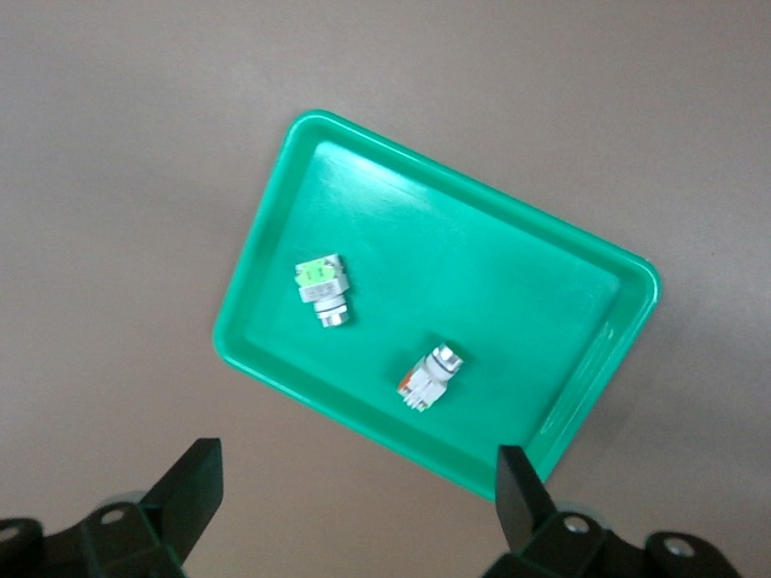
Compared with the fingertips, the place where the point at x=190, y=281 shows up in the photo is higher.
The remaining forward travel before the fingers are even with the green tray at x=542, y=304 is 25 cm.
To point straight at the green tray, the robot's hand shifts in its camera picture up.
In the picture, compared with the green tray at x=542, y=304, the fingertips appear lower.
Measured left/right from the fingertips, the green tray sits 15 cm to the right.
